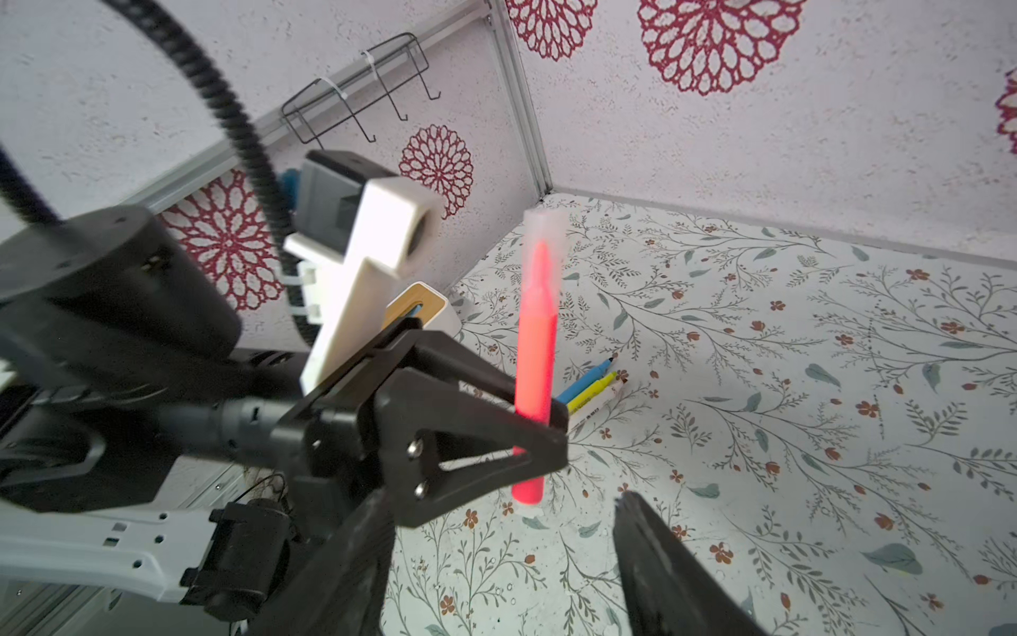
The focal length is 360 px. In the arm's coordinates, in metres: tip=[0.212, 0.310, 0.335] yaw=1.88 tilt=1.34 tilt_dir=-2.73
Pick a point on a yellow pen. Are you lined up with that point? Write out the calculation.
Yellow pen: at (591, 394)
Going straight down, the gripper lands: below the picture
Error right in the picture ≈ 0.004 m
Error up in the picture ≈ 0.235 m
Picture right, in the arm's axes = (cos(yaw), sin(yaw)) = (cos(1.88), sin(1.88)) = (-0.304, 0.953)
Picture up, in the arm's axes = (-sin(yaw), cos(yaw)) = (-0.953, -0.304)
Move = error right * picture right + error up * picture up = 0.004 * (-0.304, 0.953) + 0.235 * (-0.953, -0.304) = (-0.225, -0.068) m
Goal = tip + move = (0.212, 0.310) + (-0.225, -0.068) = (-0.013, 0.242) m
Distance to move = sqrt((-0.225)^2 + (-0.068)^2) = 0.235 m
Lined up (within 0.02 m)? 0.235 >= 0.02, so no
